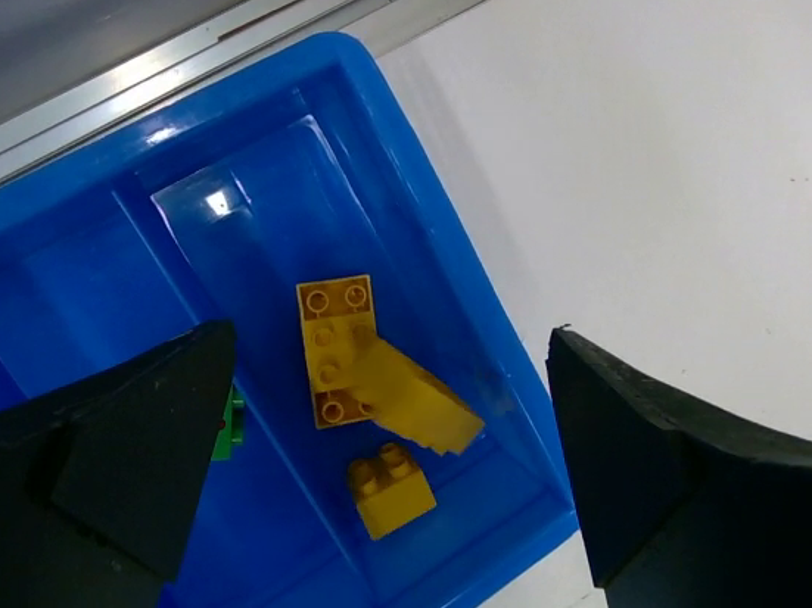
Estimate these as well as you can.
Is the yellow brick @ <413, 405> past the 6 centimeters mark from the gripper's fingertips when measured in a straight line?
Yes
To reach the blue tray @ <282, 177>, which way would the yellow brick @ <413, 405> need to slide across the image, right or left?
Left
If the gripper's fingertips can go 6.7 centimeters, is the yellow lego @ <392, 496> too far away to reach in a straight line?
Yes
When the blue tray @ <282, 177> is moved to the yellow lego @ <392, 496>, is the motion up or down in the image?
Down
